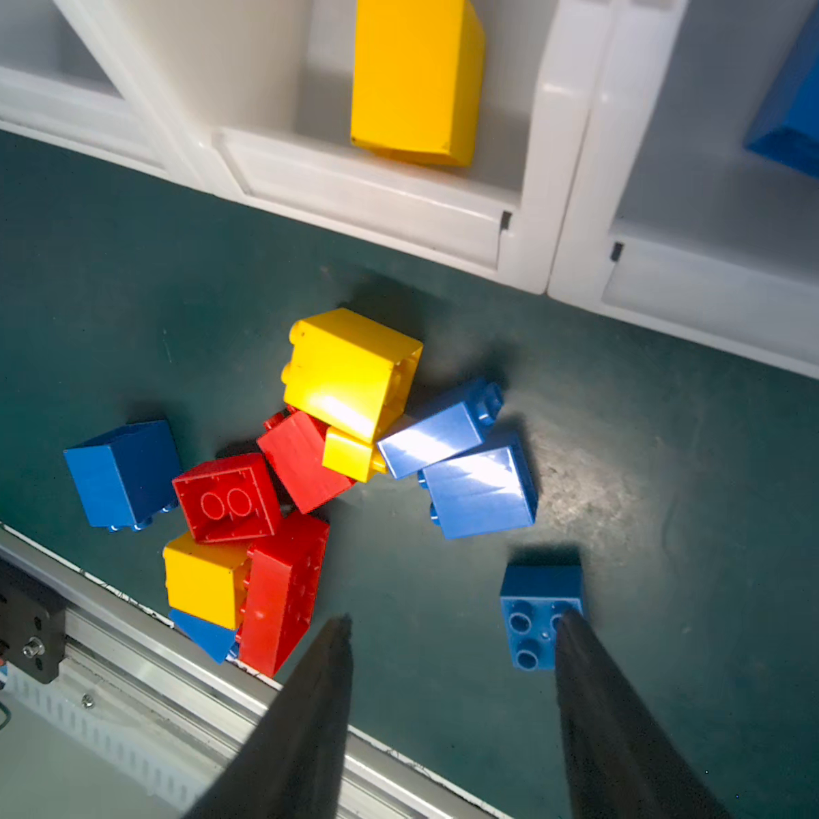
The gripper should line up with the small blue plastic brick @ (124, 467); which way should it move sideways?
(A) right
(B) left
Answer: (B)
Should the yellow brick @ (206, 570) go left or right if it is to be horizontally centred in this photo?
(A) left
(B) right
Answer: (B)
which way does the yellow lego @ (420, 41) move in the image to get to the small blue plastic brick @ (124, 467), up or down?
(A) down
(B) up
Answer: (A)
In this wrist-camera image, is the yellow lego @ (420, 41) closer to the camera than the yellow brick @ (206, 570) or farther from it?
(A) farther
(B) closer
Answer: (B)
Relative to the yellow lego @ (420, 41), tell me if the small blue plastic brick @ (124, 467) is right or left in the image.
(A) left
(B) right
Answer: (A)
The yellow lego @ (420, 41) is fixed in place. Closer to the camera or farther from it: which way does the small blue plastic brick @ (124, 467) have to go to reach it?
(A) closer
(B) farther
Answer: (A)
